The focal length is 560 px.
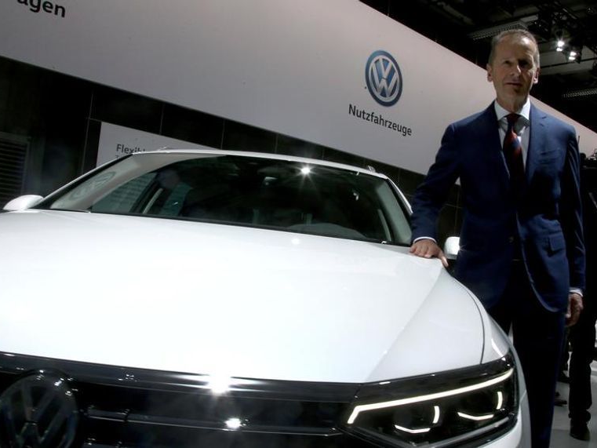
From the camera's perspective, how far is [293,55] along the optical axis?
554 cm

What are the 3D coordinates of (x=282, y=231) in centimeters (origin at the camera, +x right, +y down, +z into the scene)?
(-4, 2, 157)

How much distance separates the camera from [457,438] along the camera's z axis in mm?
811

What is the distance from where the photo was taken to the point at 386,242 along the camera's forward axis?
5.64 ft

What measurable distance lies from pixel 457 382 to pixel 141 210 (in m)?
1.54

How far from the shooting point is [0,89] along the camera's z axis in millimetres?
4759

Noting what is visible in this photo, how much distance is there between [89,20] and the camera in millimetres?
4235

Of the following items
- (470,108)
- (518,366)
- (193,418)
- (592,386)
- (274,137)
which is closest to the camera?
(193,418)

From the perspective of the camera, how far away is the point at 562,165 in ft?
5.55

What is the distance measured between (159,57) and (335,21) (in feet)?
7.17

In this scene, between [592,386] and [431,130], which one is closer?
[592,386]

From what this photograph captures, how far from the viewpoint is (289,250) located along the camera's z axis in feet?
4.15

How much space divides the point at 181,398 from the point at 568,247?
1461 millimetres

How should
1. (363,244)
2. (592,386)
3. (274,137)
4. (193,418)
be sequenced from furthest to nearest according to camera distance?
(274,137)
(592,386)
(363,244)
(193,418)

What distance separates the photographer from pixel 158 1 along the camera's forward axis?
457cm

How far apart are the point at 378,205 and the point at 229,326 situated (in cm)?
128

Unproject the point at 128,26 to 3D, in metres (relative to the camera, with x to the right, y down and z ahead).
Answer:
(-1.36, -1.58, 4.42)

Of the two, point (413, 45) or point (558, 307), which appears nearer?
point (558, 307)

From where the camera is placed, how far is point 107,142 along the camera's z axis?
4928 mm

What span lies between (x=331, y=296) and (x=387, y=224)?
100cm

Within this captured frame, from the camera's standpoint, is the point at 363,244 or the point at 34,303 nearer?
the point at 34,303

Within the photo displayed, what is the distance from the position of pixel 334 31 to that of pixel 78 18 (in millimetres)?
2752

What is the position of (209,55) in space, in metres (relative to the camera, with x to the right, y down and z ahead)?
(-0.78, -1.49, 4.90)
